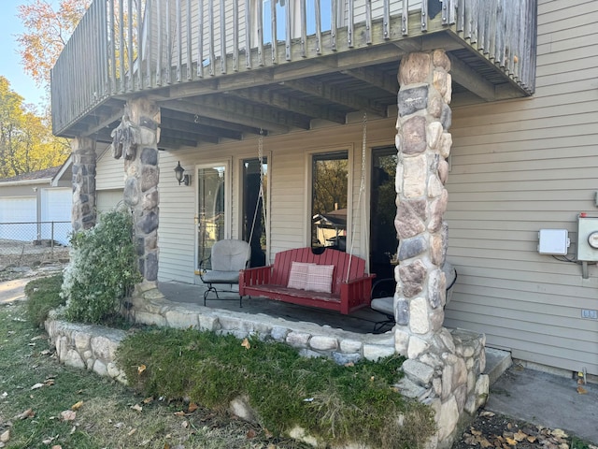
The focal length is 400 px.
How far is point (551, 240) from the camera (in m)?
3.503
